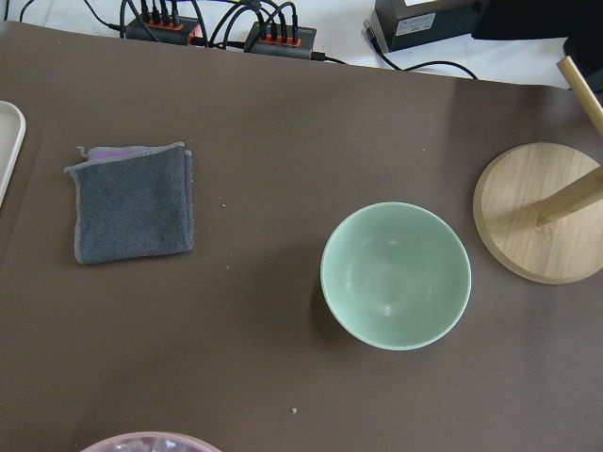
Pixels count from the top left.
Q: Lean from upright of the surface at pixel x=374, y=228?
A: 36°.
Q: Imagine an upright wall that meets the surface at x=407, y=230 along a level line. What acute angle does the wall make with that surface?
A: 39°.
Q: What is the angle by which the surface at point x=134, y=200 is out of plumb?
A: 88°.
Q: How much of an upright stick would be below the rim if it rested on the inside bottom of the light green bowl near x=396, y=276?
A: 46 mm.
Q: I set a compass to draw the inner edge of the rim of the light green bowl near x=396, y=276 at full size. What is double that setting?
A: 123 mm.
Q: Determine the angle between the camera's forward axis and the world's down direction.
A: 14°.
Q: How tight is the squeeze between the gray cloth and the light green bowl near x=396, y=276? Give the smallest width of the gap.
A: 141 mm.
